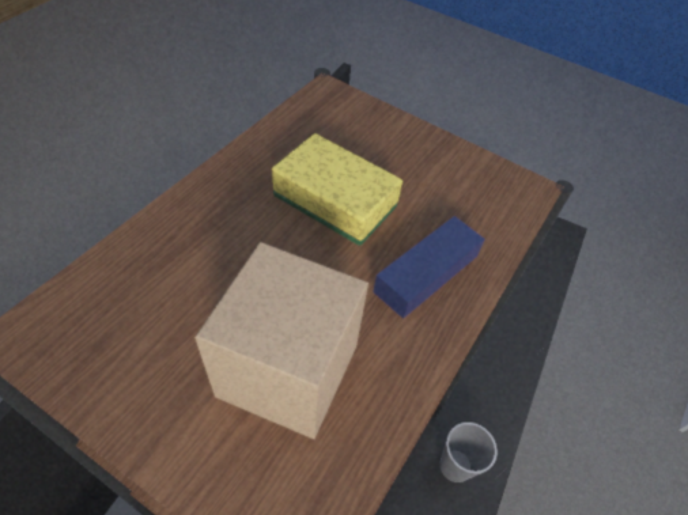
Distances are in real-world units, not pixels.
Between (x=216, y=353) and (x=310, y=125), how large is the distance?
28.6 centimetres

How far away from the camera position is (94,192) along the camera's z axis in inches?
92.33

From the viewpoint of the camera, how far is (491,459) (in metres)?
0.766

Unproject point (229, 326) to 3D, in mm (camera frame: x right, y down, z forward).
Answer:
(-59, 36, 262)

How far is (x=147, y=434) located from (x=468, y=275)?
0.248 m

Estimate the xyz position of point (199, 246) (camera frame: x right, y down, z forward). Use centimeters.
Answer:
(-10.9, -0.8, 39.0)

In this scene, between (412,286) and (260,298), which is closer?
(260,298)

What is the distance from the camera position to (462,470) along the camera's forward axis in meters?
0.750

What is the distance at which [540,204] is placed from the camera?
0.447 meters

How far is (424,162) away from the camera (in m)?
0.469

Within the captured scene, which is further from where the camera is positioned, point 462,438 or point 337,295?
point 462,438

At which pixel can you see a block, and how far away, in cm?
(427, 267), 36.7 cm

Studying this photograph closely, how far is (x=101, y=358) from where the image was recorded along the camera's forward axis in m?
0.329

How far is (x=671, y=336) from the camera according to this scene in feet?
6.842

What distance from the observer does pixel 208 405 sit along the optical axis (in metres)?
0.315

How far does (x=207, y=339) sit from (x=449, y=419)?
2.409 ft

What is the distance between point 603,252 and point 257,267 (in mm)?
2417

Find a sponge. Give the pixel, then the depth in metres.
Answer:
(336, 188), 0.396 metres

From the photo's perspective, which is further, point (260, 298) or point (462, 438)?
point (462, 438)
